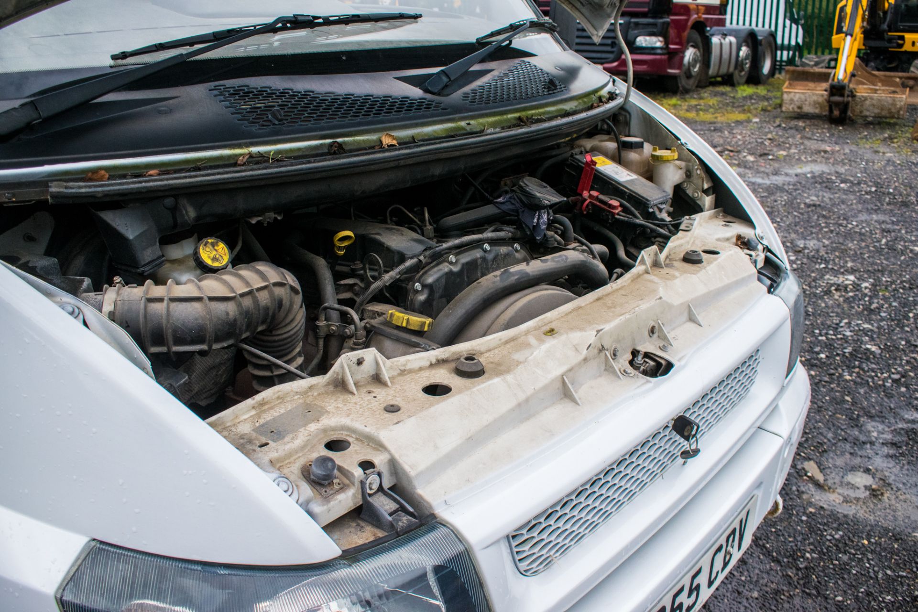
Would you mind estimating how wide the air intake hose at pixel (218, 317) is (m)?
Somewhere near 0.110 m.

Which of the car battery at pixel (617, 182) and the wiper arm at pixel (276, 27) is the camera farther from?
It would be the car battery.

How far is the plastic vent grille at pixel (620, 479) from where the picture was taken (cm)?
Its depth is about 142.4 cm.

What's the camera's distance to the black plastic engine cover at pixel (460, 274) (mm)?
Roughly 1700 mm.

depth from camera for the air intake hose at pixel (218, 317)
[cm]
Maybe 139.9 cm.

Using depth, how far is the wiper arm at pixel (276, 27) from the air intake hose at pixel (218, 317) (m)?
About 0.510 m apart.

